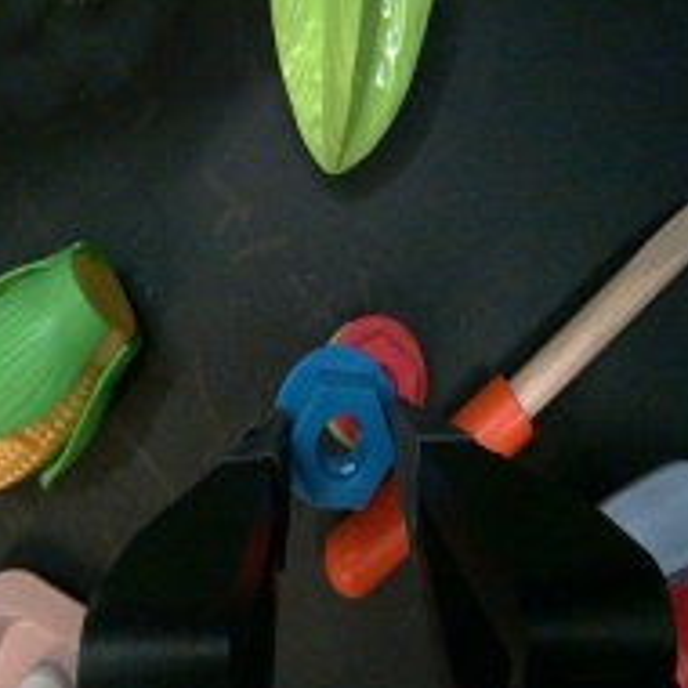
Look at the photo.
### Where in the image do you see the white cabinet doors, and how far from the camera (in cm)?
I don't see any white cabinet doors in this image.

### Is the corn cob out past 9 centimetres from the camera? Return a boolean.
true

